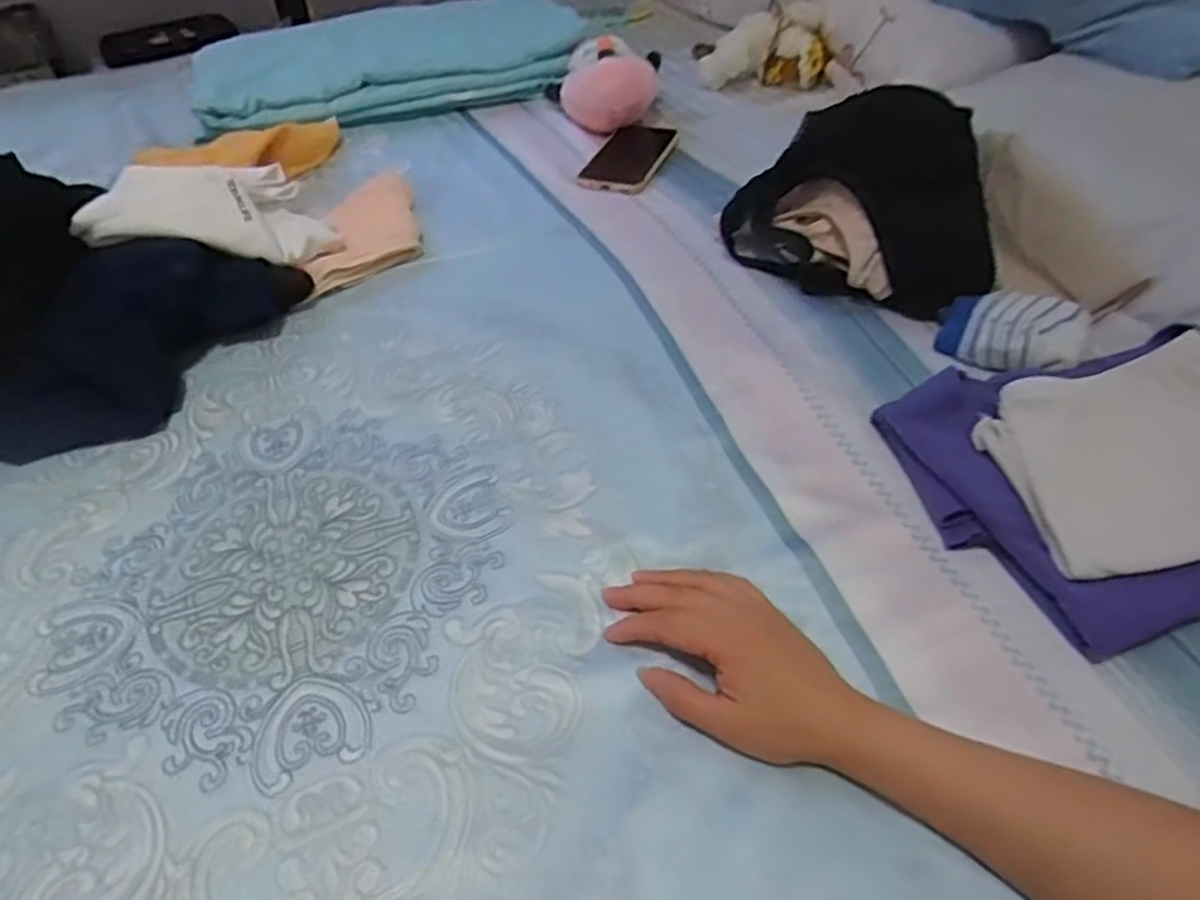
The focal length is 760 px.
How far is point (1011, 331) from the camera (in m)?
0.574
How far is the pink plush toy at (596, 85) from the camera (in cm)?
90.2
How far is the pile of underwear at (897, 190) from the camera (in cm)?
67.4
